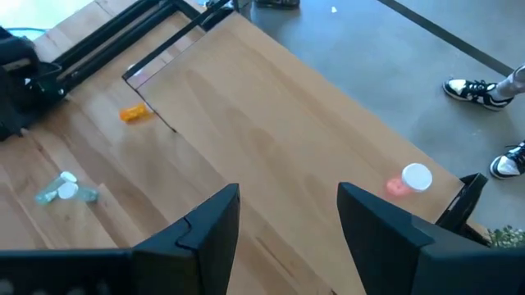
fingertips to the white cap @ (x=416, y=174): 19.9 centimetres.
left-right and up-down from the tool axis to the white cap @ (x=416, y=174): 13.3 centimetres to the right; 6.0 centimetres down.
